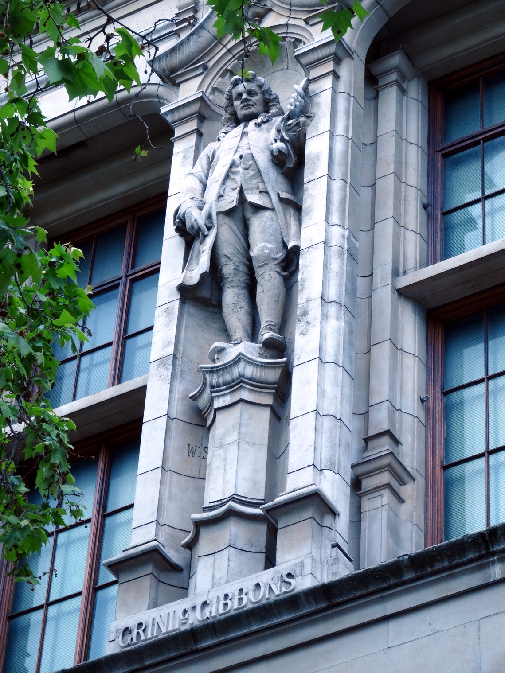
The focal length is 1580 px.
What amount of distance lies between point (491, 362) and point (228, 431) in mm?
2574

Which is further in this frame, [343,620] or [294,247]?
[294,247]

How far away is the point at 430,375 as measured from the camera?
48.7 feet

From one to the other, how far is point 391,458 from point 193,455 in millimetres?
2010

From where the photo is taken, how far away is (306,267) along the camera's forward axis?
14.7m

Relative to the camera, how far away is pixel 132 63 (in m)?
13.7

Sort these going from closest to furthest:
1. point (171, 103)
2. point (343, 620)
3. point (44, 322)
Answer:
point (343, 620), point (44, 322), point (171, 103)

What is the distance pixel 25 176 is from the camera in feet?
65.4

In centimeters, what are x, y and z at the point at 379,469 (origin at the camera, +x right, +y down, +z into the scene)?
(110, 115, 1373)

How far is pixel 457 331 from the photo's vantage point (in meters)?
15.2

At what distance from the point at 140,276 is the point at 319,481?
19.6ft

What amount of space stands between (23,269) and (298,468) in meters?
2.83

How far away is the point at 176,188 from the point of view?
16.8 m

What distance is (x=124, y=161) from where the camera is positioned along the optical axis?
19.6m

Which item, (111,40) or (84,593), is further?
(111,40)

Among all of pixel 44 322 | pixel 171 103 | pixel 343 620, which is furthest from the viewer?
pixel 171 103

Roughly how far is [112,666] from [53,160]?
871 cm

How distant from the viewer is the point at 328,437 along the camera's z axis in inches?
532

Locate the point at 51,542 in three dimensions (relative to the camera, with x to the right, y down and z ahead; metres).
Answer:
(-2.14, 2.19, 16.86)

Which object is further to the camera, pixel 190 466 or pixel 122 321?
pixel 122 321

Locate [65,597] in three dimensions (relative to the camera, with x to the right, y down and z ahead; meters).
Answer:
(-1.92, 2.68, 16.20)

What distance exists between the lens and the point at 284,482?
1381 centimetres

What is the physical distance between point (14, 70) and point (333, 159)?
143 inches
